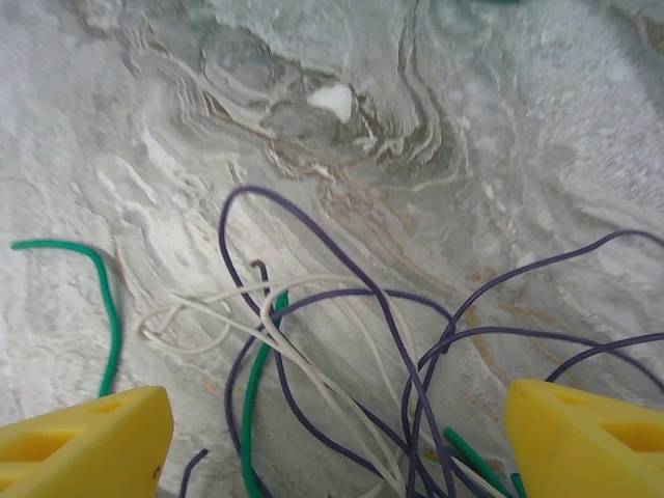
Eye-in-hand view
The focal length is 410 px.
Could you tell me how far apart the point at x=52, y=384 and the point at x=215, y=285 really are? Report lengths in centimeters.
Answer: Roughly 6.3cm.
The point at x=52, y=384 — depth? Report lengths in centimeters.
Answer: Its depth is about 13.7cm.
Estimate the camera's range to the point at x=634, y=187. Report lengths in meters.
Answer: Its depth is about 0.156m.
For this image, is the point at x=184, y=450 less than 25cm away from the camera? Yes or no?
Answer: Yes.
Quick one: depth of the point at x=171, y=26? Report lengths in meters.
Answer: It's roughly 0.202m from the lens.
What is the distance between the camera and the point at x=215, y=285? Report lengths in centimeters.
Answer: Close to 14.8cm.
